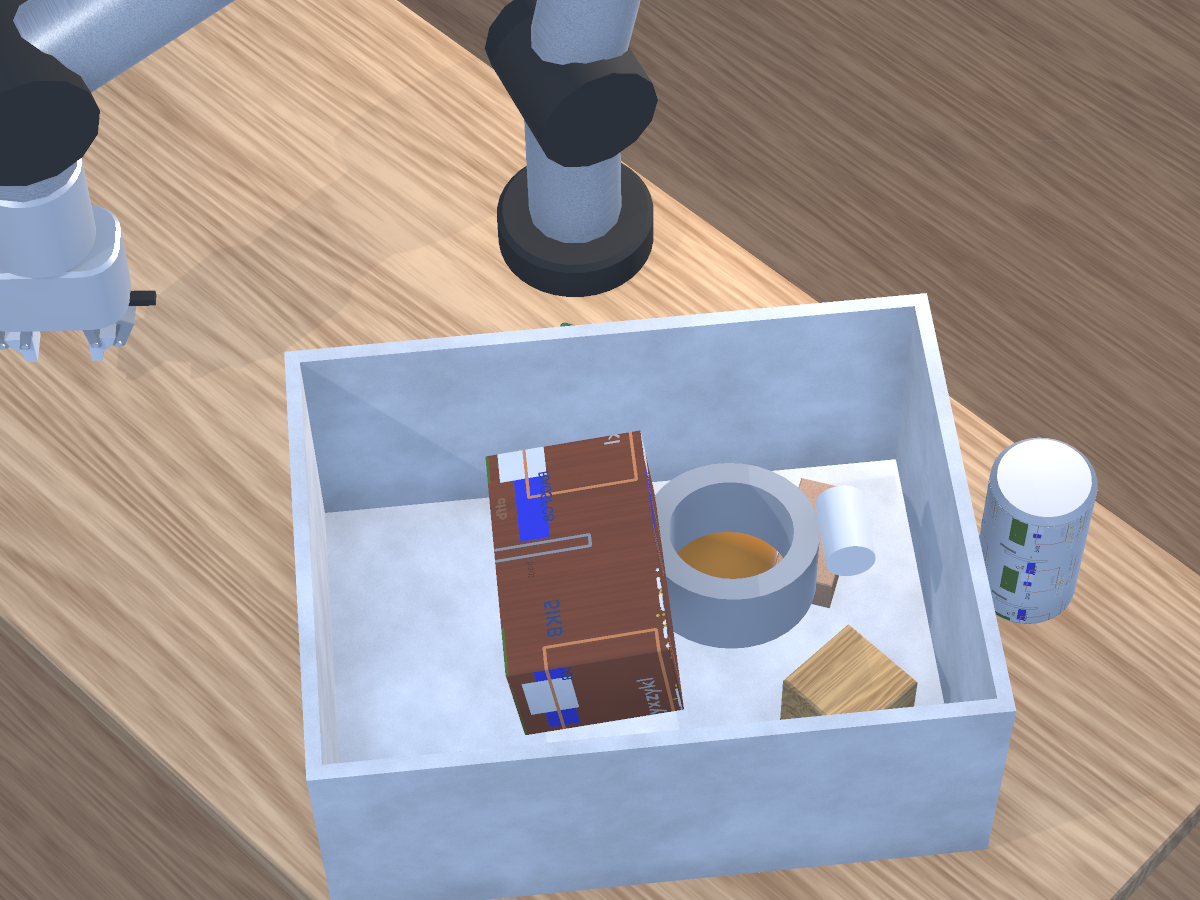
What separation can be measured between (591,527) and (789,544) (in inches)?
6.24

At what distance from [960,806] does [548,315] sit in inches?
19.29

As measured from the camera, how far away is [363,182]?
2074 mm

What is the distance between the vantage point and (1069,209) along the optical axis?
113.18 inches

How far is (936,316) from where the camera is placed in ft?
9.188

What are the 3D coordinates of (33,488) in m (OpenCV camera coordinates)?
(-0.378, 0.026, 1.926)

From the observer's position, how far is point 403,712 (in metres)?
1.820

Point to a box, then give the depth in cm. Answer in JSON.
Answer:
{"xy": [582, 584], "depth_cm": 165.0}

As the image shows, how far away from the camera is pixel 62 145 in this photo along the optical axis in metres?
1.680

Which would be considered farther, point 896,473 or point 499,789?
point 896,473

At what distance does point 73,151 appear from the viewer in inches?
66.47

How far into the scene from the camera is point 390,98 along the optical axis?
2120 mm

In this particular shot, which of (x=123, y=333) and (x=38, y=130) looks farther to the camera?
(x=123, y=333)

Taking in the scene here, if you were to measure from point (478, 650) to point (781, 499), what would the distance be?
22.8 centimetres

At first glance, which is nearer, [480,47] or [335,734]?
[335,734]

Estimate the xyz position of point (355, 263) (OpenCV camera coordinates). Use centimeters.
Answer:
(-17.2, -13.1, 203.2)

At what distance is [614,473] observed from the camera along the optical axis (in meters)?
1.694

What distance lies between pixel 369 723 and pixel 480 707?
71mm
